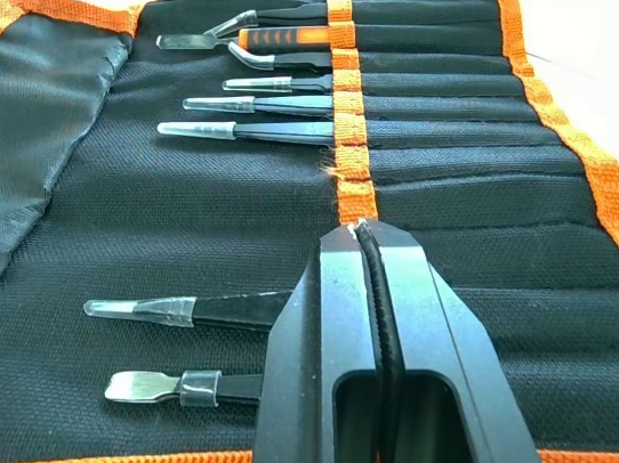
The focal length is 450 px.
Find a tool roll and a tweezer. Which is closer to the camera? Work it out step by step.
Tool roll: pixel (78, 205), depth ~ 13.2 cm
Tweezer: pixel (308, 105), depth ~ 15.6 cm
Compare the depths: 13.2 < 15.6
Closer: tool roll
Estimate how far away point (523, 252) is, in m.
0.113
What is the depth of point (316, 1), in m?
0.204
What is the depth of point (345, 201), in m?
0.125
